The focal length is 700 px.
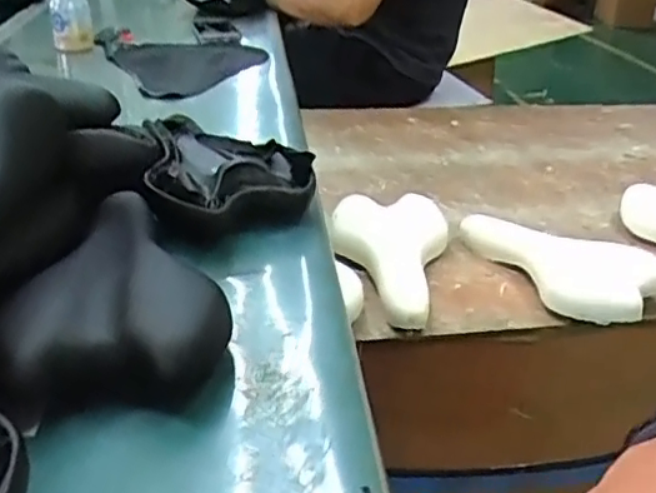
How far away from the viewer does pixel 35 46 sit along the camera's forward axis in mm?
1616

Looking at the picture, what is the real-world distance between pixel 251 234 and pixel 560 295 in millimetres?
389

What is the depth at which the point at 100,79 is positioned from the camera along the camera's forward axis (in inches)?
47.08

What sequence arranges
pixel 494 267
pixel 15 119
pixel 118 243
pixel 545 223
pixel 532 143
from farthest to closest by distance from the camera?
1. pixel 532 143
2. pixel 545 223
3. pixel 494 267
4. pixel 118 243
5. pixel 15 119

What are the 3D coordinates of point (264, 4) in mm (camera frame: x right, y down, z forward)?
(-146, -556, 1617)

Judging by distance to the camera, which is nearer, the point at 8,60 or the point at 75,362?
the point at 75,362

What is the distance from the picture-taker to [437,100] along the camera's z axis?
1679 mm

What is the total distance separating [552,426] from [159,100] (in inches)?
28.21

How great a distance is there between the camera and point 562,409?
91.3 centimetres

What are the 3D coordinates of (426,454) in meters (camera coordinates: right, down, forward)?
(0.134, 0.283, 0.954)

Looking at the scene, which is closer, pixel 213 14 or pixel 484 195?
pixel 484 195

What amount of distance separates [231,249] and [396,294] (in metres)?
0.262

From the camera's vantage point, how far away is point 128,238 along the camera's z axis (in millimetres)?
525

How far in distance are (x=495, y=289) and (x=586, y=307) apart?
124 mm

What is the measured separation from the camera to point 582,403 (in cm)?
90.3

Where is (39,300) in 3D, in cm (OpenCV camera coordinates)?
(-18.1, 3.4, 44.3)

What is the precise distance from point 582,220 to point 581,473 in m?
0.371

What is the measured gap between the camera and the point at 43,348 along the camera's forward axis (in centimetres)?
41.7

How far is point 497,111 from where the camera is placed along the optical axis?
153.7cm

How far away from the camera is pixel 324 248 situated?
0.636 metres

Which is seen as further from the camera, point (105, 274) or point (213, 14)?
point (213, 14)

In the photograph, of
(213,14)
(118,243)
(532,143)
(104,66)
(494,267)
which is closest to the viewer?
(118,243)

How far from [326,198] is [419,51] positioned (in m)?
0.664
